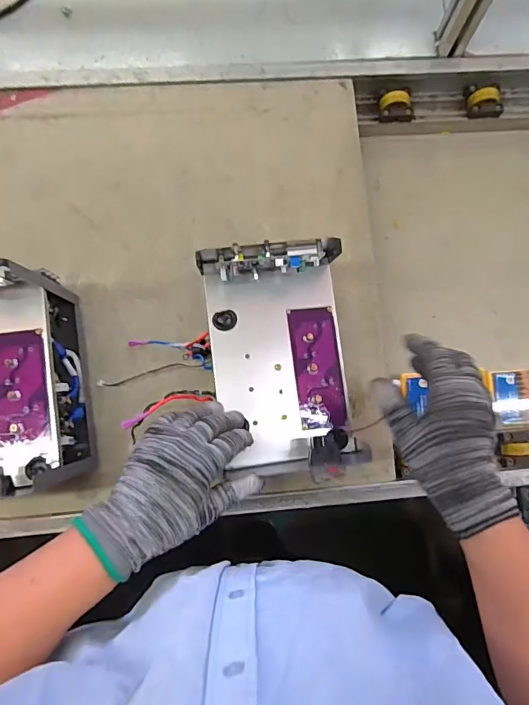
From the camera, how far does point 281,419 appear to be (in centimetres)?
51.3

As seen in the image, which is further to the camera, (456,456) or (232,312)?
(232,312)

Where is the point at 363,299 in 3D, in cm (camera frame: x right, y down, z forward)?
(14.3, -7.6, 66.9)

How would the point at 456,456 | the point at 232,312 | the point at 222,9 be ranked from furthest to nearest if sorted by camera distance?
the point at 222,9 > the point at 232,312 > the point at 456,456

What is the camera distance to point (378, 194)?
773mm

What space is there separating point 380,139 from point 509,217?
0.259 m

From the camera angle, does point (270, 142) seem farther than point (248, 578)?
Yes

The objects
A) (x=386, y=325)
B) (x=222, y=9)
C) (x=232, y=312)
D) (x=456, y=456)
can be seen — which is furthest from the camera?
(x=222, y=9)

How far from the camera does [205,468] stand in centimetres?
41.0

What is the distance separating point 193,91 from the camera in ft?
2.327

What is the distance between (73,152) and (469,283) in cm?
64.4

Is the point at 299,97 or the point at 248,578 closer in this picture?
the point at 248,578

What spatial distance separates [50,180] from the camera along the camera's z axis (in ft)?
2.233

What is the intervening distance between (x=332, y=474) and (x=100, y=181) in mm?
529

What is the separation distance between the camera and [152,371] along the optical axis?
2.108 ft

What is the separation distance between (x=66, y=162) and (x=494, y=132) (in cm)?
67.8

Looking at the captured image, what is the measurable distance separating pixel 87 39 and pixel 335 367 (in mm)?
632

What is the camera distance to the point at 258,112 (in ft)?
2.323

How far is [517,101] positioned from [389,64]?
0.235 metres

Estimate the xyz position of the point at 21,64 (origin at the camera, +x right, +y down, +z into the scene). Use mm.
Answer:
(-355, -422, 714)

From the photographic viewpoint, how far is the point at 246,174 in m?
0.698

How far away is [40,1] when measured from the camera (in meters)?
0.737

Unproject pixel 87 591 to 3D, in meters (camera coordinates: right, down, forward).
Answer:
(-0.134, 0.181, 0.357)
